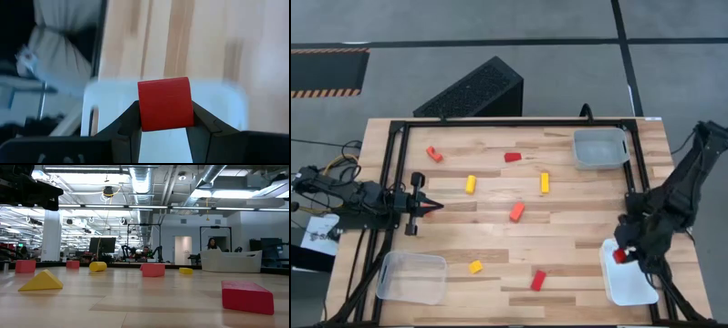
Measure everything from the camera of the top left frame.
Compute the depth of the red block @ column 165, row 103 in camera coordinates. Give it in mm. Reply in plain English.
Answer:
Approximately 82 mm.
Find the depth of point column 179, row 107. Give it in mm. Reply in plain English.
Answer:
Approximately 82 mm.
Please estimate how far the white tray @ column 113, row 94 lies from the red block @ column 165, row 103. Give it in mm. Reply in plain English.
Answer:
133 mm or so.
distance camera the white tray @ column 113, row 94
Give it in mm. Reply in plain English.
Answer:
The depth is 203 mm.
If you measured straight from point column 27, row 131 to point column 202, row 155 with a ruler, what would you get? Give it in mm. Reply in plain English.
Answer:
About 441 mm apart.
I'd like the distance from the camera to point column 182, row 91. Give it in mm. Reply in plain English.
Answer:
Maybe 83 mm.
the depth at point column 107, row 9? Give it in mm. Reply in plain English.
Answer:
Its depth is about 305 mm.
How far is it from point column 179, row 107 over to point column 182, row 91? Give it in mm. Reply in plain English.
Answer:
Roughly 9 mm.
